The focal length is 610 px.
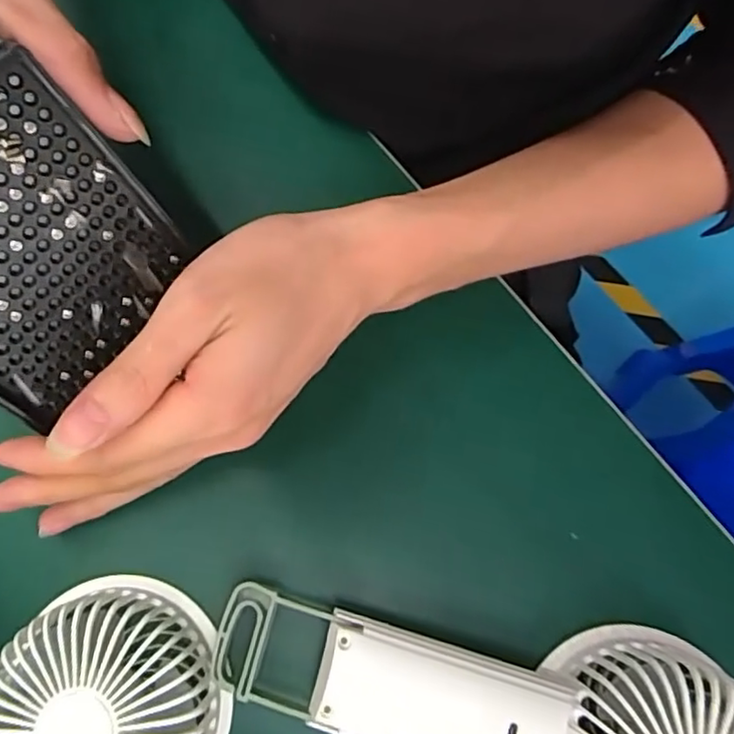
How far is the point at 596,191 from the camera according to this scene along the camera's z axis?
0.254m

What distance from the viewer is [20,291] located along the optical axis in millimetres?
199

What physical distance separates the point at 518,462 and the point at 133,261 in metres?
0.186

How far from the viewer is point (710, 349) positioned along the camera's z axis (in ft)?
3.328

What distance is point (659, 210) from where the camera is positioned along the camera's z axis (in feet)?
0.893

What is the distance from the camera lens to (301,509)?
10.59 inches

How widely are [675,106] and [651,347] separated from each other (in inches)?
34.78

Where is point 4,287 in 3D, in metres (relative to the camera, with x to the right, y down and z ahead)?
(-0.125, -0.028, 0.196)

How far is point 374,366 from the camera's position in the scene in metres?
0.287

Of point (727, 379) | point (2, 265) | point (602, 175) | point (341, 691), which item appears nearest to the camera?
point (2, 265)

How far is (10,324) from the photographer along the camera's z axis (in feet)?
0.665

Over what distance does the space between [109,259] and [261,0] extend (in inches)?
5.58

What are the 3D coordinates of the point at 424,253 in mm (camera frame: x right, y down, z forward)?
(21, -45, 239)

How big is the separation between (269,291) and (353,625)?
12.9 cm

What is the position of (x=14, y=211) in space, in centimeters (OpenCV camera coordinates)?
(-11.7, -5.2, 18.7)

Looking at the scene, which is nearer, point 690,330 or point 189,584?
point 189,584

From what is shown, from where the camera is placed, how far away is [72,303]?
212 millimetres

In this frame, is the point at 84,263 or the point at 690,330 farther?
the point at 690,330

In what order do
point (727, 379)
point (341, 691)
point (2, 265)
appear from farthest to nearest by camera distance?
point (727, 379) > point (341, 691) > point (2, 265)

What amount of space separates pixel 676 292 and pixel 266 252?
1430 mm

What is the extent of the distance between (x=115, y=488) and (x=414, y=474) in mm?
130

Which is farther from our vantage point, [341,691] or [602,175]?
[602,175]

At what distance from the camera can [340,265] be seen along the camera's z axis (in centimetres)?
22.2
